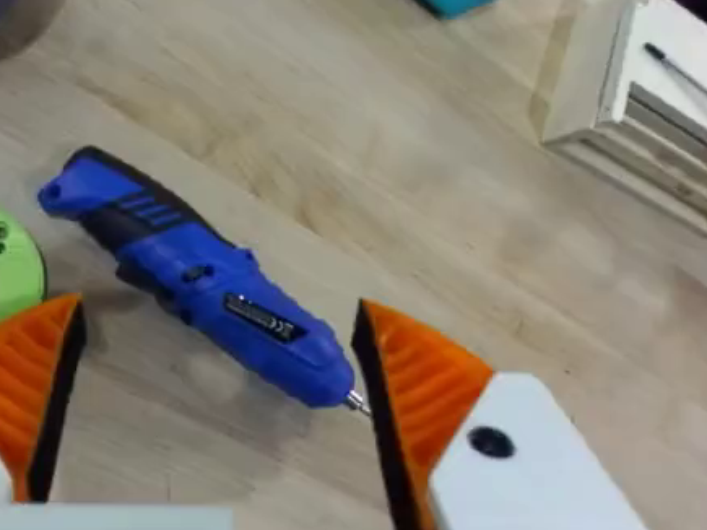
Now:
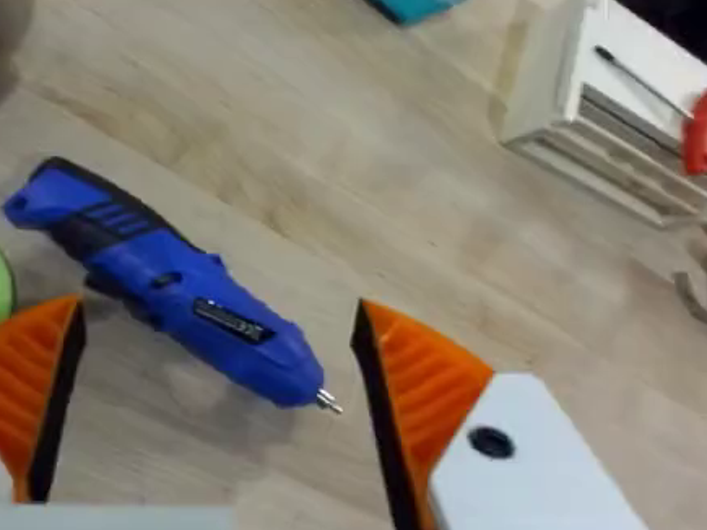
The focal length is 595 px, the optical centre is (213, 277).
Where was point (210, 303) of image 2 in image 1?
[241, 298]
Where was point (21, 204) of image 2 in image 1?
[55, 193]
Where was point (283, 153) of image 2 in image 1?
[318, 149]
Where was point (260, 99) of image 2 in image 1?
[297, 94]
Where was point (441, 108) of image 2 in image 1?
[481, 106]
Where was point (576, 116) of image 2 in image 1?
[622, 116]
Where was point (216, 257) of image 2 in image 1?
[248, 252]
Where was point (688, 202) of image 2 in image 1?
out of view
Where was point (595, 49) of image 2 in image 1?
[645, 47]
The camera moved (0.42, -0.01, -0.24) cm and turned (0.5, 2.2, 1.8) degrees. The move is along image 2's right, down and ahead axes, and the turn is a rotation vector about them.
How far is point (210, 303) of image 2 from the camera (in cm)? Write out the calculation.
Same point in image 1: (241, 298)
Lens distortion: small
Corrected for the turn = (241, 298) rotated by (-0.5, -2.2, -1.8) degrees = (219, 303)
Shift in x = 219 - 210 = 9 px, too small to triangulate
Depth ~ 31.5 cm
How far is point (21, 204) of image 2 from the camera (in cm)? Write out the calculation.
Same point in image 1: (55, 193)
Lens distortion: small
Corrected for the turn = (55, 193) rotated by (-0.5, -2.2, -1.8) degrees = (28, 203)
Shift in x = 28 - 21 = 7 px, too small to triangulate
Depth ~ 30.4 cm
